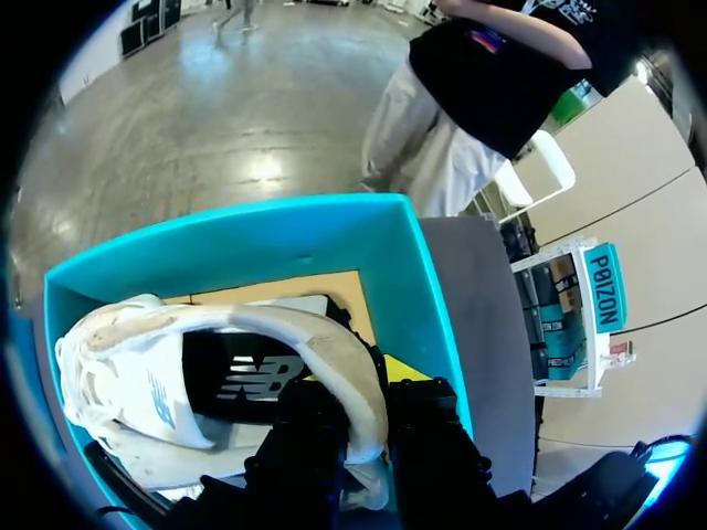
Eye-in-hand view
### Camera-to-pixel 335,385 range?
3.0 inches.

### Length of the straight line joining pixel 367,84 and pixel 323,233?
88.2 inches.

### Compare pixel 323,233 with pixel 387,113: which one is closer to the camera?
Pixel 323,233.

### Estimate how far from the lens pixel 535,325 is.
41.1 inches.

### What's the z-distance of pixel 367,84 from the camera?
64.5 inches.

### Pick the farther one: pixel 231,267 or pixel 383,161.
Pixel 383,161.

